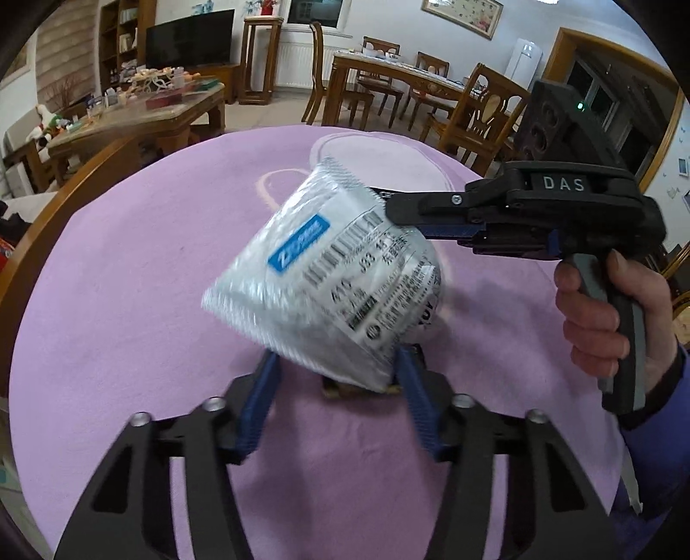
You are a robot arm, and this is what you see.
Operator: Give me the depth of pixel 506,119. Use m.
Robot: 1.380
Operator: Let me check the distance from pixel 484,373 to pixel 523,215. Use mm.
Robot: 97
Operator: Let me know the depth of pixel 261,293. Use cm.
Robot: 11.0
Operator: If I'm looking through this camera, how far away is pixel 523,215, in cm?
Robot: 10.3
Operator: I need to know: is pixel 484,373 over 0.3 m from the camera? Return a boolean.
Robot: False
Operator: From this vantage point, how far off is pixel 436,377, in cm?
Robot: 9.3
